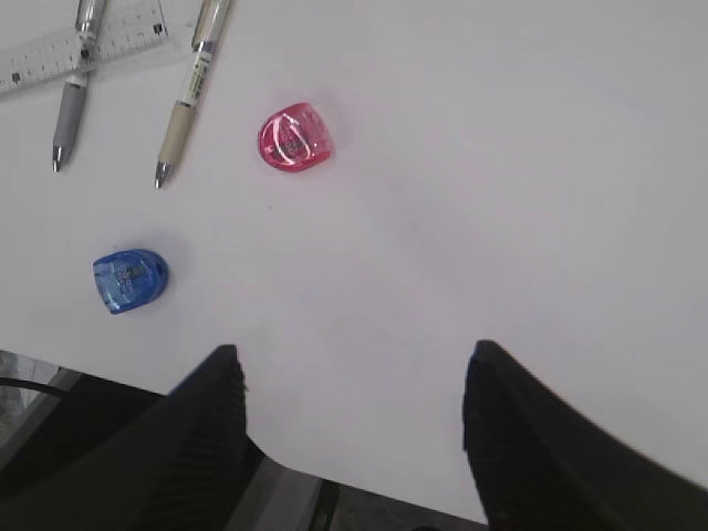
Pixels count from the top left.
Is distance camera to the point at (585, 496) smaller than 20 cm? Reply YES or NO.
YES
Guess how far the point at (186, 174) is from the lens. Measure in cm.
Roughly 34.3 cm
So how far away from us is the point at (101, 226) in this picture (cm)?
Roughly 34.8 cm
How far into the scene is the point at (426, 343), counting from the camera (cm)?
Roughly 33.9 cm
Is the point at (111, 374) in excess of 20 cm from the lens? Reply YES or NO.
YES
I need the actual distance from the point at (101, 226) to the point at (111, 374), not the on-screen one. Measure in cm.
Roughly 9.6 cm
What is the depth value of the point at (38, 224) (cm)?
Roughly 35.1 cm
